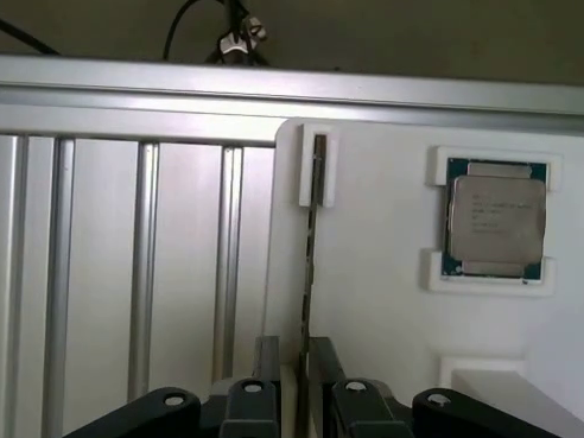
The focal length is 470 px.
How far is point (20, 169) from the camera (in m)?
0.216
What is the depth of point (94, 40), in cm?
106.6
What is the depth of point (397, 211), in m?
0.214
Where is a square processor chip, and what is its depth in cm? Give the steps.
Pixel: (496, 197)
Opposite edges: (491, 276), (498, 161)
Span in pixels = √((498 − 491)² + (276 − 161)²) = 115 px
Physical span ≈ 5.1 cm
Depth = focal length × physical span / span in pixels = 470 × 5.1 / 115 = 20.8 cm
